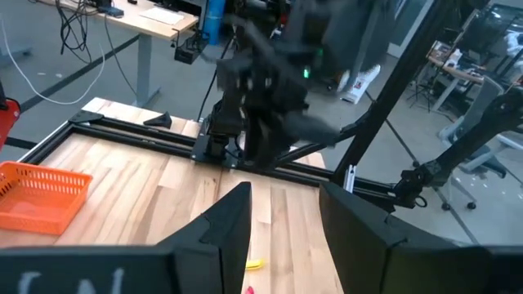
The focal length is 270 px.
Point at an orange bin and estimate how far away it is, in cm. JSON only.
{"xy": [42, 191], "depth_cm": 51.6}
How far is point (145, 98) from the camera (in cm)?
239.2
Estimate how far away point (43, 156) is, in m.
0.584
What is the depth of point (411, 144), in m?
3.522
